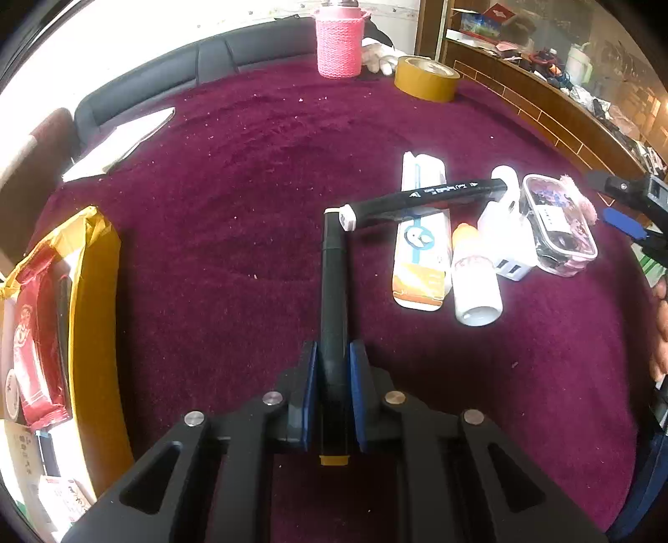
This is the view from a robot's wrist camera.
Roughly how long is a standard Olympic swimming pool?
An Olympic swimming pool is 50 metres long.
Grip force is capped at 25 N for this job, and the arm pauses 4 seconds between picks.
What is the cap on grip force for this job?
25 N
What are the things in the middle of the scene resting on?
They are on a round table covered with a dark purple, velvety cloth.
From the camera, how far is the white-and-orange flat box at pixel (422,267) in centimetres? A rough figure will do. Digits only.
13
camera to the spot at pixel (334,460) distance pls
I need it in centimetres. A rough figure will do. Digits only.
9
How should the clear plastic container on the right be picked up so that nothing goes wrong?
Grip it gently by its sides and keep it level, so the thin plastic isn't crushed and the contents don't spill.
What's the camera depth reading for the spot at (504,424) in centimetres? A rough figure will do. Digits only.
10
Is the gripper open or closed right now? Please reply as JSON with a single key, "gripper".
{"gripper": "closed"}
